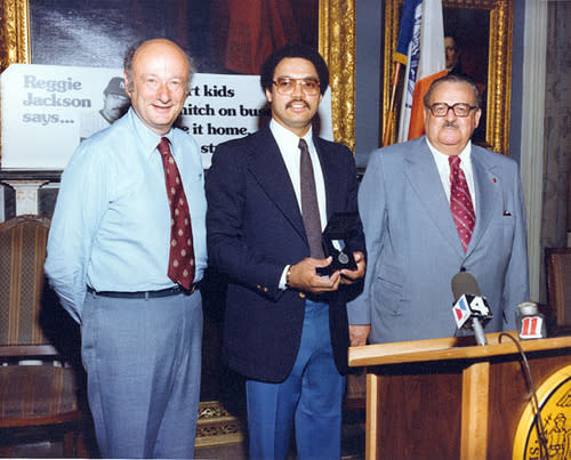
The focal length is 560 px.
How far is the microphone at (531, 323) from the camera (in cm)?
138.6
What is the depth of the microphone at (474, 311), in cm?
131.0
